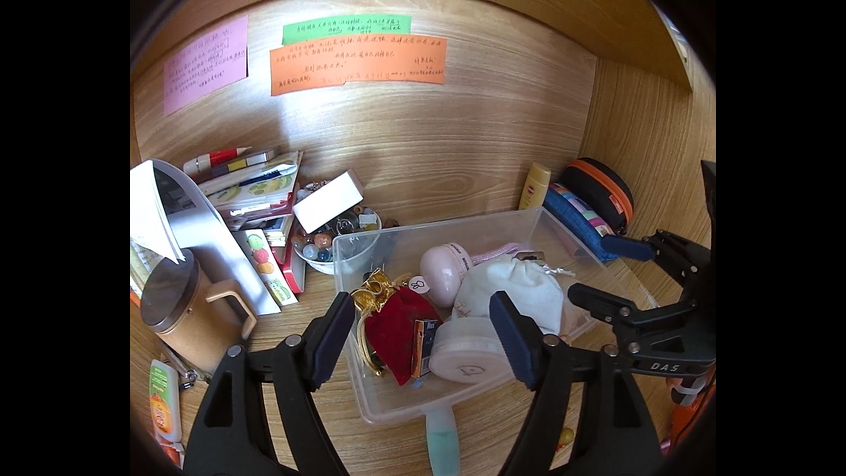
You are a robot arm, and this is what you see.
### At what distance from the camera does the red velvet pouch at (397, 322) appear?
5.9 in

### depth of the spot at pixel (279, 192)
6.1 in

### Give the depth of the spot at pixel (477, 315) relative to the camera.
6.2 in

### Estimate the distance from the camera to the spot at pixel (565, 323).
5.7 in

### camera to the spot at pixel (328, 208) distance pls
8.4 in

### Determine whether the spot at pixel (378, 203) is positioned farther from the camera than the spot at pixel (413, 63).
Yes

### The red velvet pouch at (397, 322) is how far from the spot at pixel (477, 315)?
2.3 in

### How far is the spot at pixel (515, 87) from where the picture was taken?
10.1 in

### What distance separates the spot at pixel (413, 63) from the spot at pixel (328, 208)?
7.6 in

